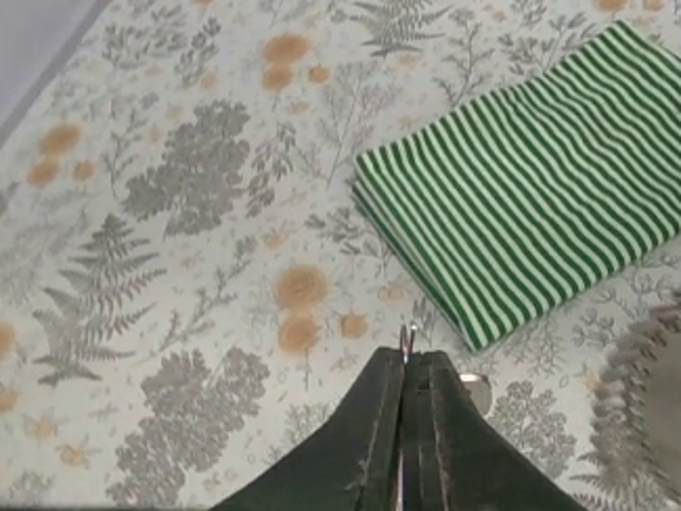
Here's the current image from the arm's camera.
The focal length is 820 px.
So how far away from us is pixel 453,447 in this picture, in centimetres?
9.4 cm
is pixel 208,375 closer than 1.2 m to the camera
yes
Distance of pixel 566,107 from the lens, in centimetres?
63.6 cm
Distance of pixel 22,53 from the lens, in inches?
32.7 in
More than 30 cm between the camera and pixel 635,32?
yes
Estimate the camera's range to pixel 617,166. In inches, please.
23.2 in
